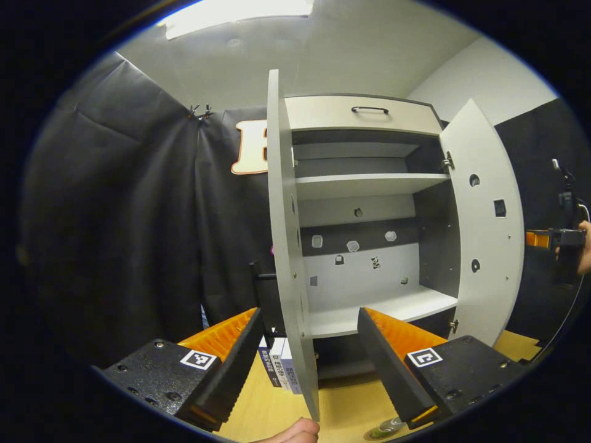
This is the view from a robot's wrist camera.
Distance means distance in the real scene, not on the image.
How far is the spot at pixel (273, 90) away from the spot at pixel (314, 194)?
0.426 metres.
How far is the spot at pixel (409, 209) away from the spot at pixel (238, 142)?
0.812 metres.
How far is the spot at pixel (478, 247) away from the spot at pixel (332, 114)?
0.566 metres.
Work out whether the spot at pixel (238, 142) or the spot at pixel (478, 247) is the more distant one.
The spot at pixel (238, 142).
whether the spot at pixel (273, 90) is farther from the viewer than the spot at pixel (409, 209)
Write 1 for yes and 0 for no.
0
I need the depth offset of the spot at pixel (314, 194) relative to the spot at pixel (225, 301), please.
-0.134 metres.
